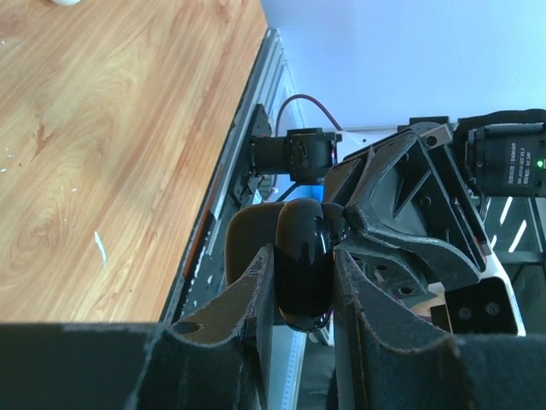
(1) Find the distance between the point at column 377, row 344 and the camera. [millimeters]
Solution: 59
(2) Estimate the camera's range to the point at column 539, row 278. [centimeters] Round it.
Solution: 352
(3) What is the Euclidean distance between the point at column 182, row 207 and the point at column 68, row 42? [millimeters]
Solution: 200
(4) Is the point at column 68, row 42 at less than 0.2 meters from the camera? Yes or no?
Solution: no
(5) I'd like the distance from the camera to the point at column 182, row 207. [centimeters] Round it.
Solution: 45
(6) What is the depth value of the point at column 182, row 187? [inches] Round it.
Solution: 18
